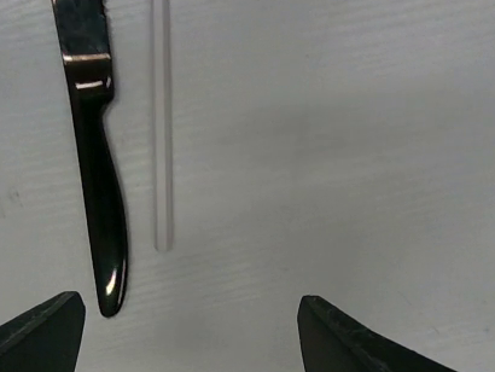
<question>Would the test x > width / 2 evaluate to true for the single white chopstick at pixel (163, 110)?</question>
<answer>No</answer>
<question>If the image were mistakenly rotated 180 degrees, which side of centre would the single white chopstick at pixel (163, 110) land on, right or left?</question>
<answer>Right</answer>
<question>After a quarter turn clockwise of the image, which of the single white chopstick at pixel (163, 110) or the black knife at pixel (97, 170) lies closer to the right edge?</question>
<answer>The single white chopstick</answer>
